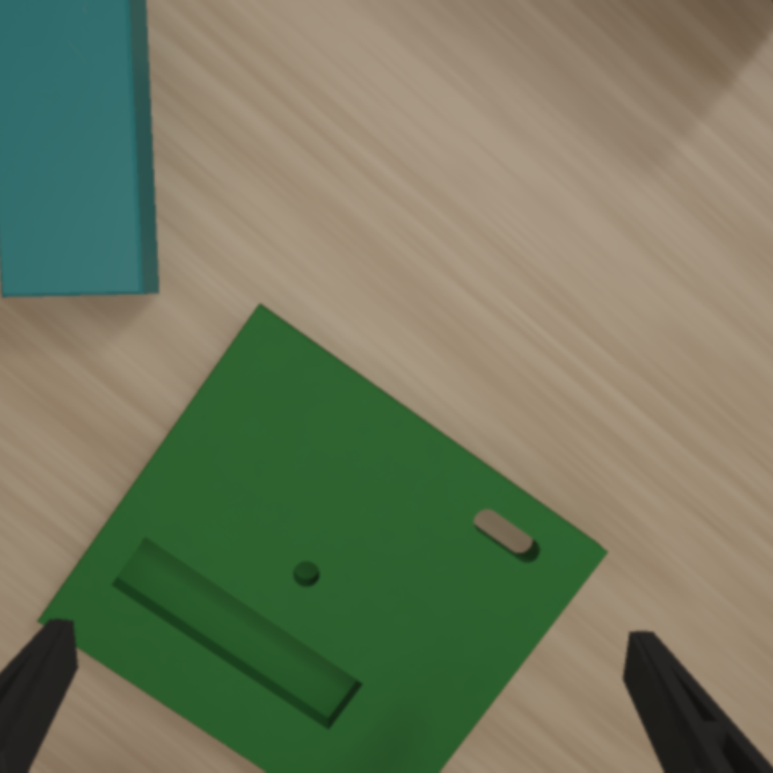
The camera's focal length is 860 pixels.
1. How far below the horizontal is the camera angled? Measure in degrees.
82
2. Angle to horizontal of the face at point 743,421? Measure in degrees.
0
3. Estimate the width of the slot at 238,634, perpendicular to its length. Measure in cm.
1.6
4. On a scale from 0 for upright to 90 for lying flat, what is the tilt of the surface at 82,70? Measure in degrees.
90
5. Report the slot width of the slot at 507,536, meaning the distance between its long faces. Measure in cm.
0.7
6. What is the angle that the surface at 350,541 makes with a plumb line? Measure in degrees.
90
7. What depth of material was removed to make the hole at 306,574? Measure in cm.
0.6
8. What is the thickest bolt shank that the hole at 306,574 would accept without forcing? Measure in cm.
0.7
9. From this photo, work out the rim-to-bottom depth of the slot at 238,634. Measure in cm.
0.6
